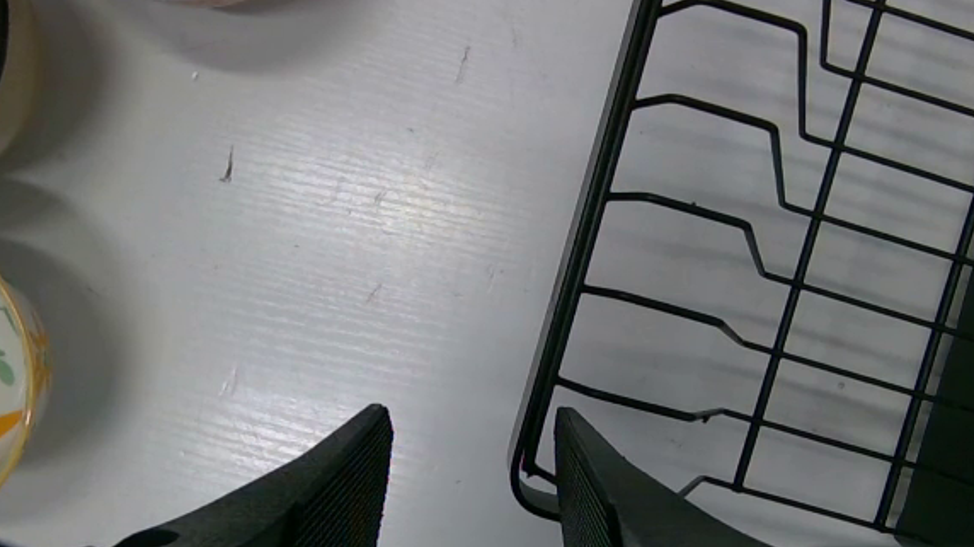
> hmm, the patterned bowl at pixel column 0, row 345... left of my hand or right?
left
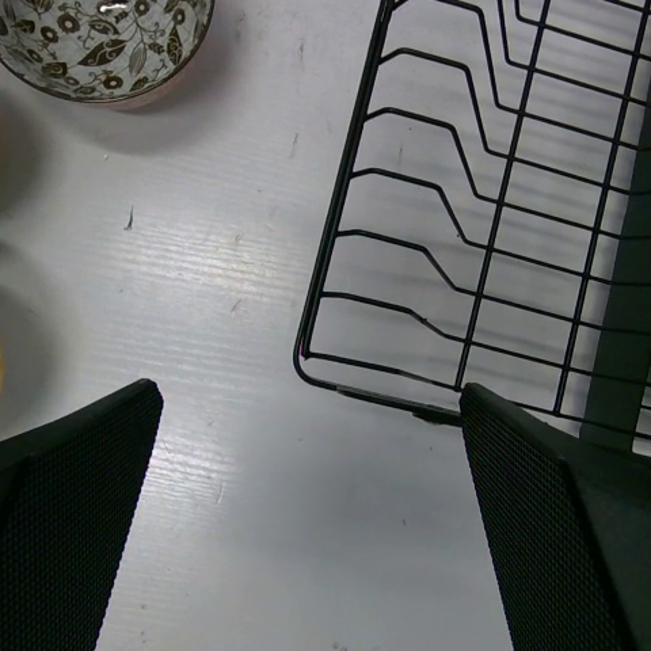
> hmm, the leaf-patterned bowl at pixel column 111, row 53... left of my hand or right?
left
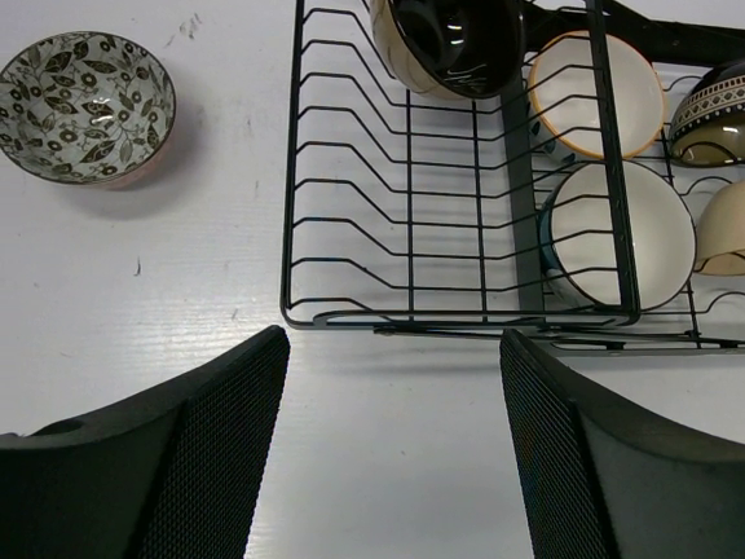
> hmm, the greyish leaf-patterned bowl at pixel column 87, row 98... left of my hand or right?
left
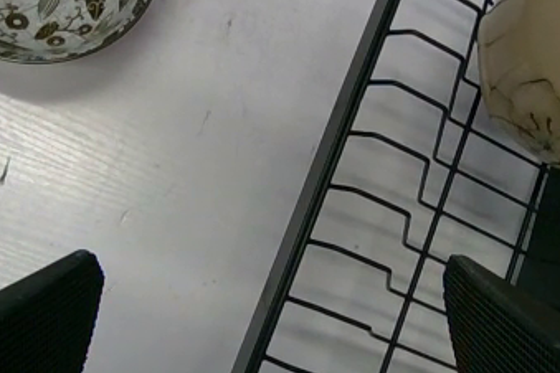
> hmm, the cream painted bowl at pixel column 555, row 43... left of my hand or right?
right
